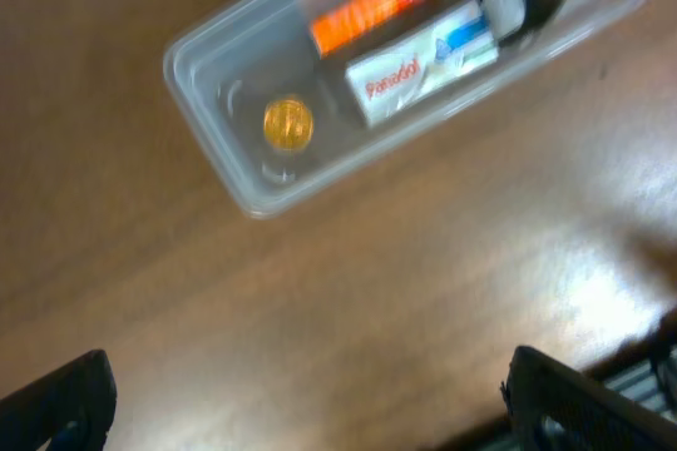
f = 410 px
Question: Teleop check: in the wrist view, should I jog up or down to line up with the orange tube, and how far? In metres, please. Answer in a sentence.
Answer: Move 0.075 m up.

Question: Am I, at my fingertips, closer than 0.16 m to the container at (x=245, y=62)?
Answer: Nope

Question: Which way should the end effector shift to line up with the orange tube, left or right? Tell me briefly.
Answer: Easy: right.

Question: would 0.6 m of forward travel leave the gripper short of the orange tube
Answer: Nope

